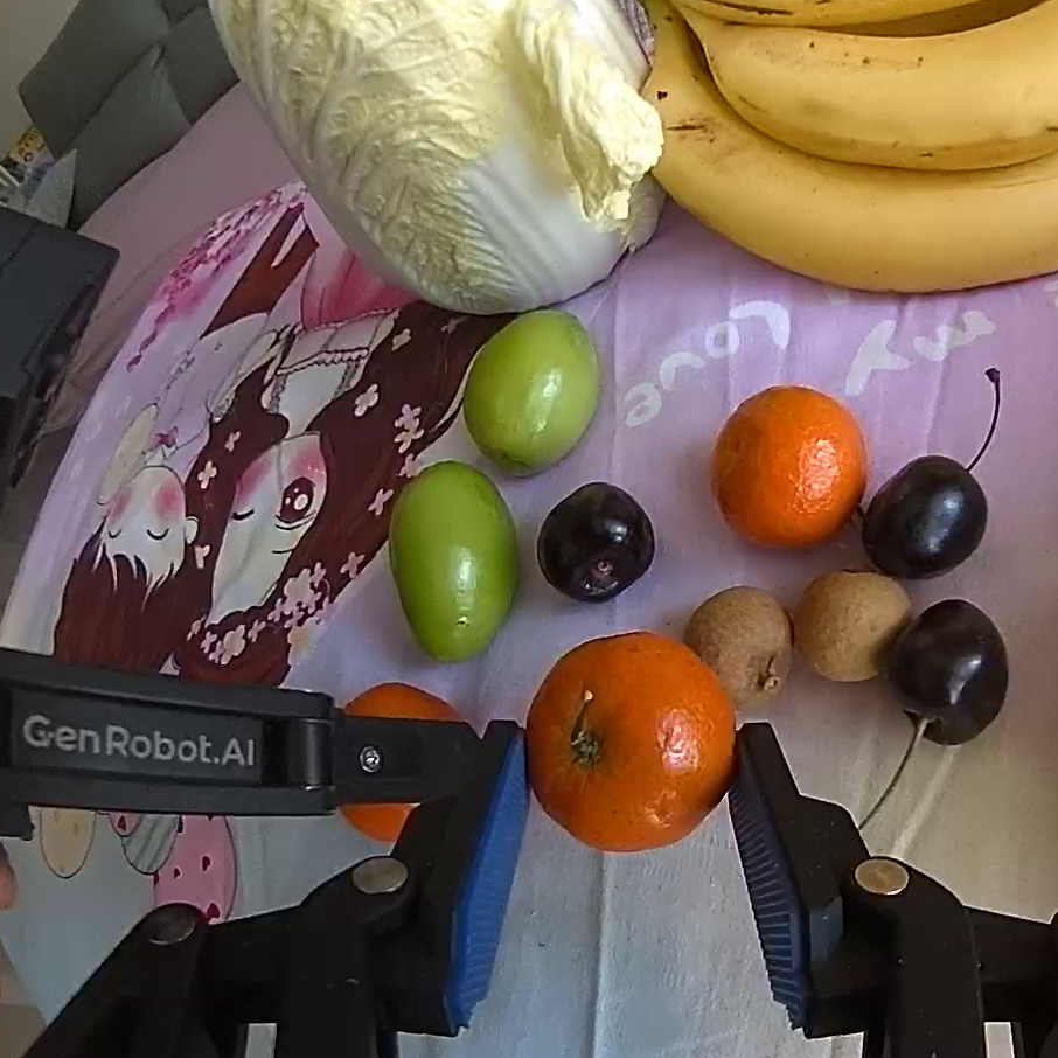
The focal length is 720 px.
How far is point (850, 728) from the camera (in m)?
0.141
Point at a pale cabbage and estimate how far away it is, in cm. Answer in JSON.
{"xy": [434, 51], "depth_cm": 12.8}
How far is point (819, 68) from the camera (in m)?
0.140
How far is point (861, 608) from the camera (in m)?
0.132
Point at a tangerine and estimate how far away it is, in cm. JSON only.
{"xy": [630, 726], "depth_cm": 10.9}
